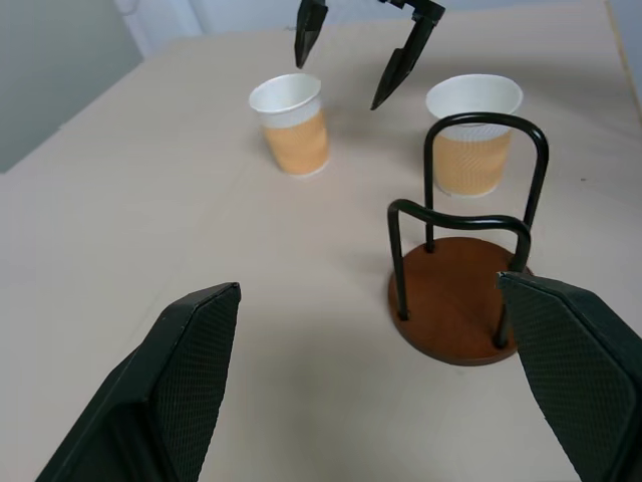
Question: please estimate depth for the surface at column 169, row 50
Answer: Roughly 77.1cm from the viewpoint.

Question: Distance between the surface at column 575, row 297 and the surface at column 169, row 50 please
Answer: Just about 87.0cm.

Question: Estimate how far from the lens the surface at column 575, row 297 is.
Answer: It's 7.6cm away.

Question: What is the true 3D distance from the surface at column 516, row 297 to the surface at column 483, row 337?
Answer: 16.5cm or so.

